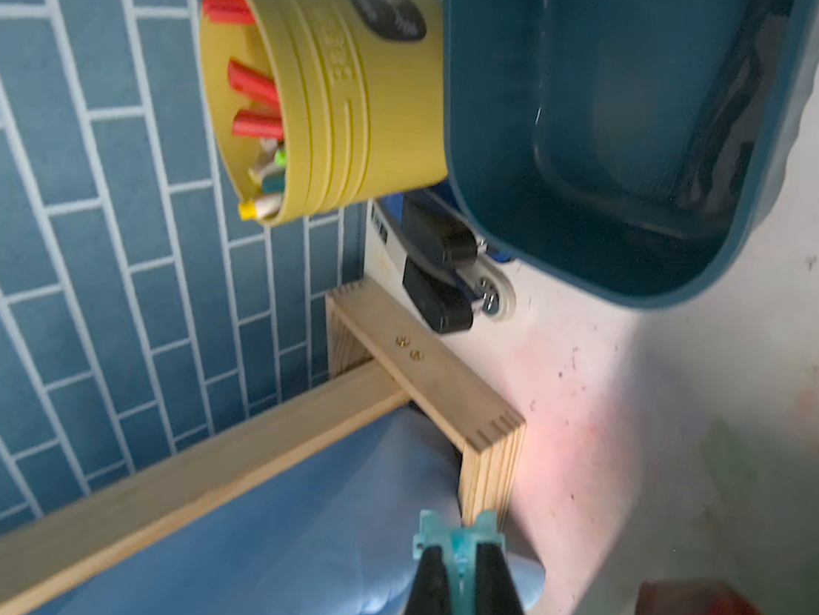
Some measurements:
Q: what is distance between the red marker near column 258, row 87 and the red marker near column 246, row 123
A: Roughly 2.4 cm.
